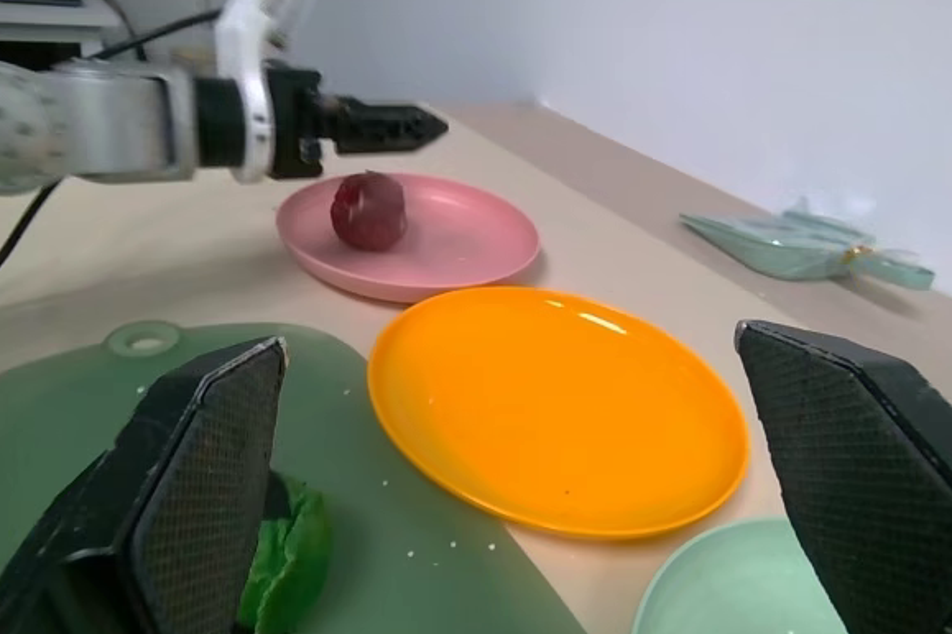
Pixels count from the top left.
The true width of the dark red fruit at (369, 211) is 5.4 centimeters.
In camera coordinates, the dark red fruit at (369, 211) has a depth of 45.2 centimeters.
